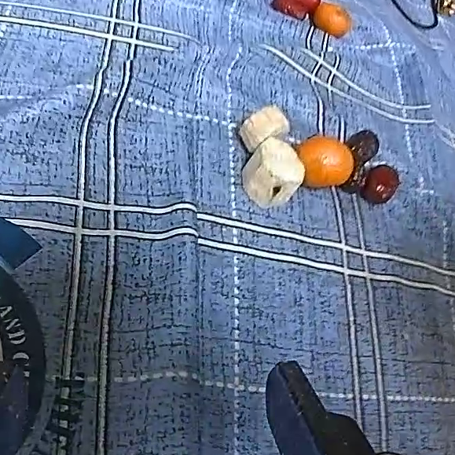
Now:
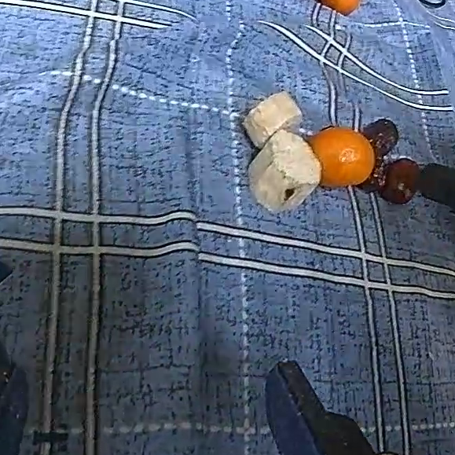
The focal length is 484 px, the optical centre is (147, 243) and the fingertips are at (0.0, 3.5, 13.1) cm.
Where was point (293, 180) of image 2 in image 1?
[279, 179]
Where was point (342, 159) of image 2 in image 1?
[323, 163]
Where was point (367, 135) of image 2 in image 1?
[349, 144]
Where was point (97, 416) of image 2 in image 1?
[109, 368]
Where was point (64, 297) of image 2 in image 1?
[84, 269]
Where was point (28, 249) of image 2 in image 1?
[55, 230]
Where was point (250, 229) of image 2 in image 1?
[242, 220]
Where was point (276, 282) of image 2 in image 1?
[264, 265]
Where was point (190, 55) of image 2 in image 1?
[194, 73]
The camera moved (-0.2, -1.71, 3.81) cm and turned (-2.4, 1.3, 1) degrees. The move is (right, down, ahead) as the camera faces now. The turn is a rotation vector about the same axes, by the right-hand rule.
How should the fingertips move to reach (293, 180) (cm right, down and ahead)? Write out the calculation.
In image 1: (279, 179)
Lens distortion: small
Without the rotation = (279, 179) rotated by (2.4, -1.3, -1) degrees = (267, 156)
Disparity in x = 267 - 293 = -26 px
Pixels from centre = 267 - 147 = 120 px
Depth = (focal length * move right - pixels from centre * move ahead) / disparity = (484 * (-0.2) - 120 * 3.81) / (-26) = (-96.8 - 457.2) / (-26) = -554 / (-26) = 21.3 cm
Right of the camera ≈ 6.7 cm
Down from the camera ≈ -2.9 cm
Offset = (right, down, depth) - fingertips = (6.7, -2.9, 21.3) - (0.0, 3.5, 13.1) = (6.7, -6.4, 8.2) cm
Between the fingers? no
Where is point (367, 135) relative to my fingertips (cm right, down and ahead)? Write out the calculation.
In image 1: (349, 144)
Lens distortion: too large to triangulate
Depth ≈ 25.0 cm
Right of the camera ≈ 12.5 cm
Down from the camera ≈ -6.1 cm
Offset = (right, down, depth) - fingertips = (12.5, -6.1, 25.0) - (0.0, 3.5, 13.1) = (12.5, -9.6, 11.9) cm
Between the fingers? no
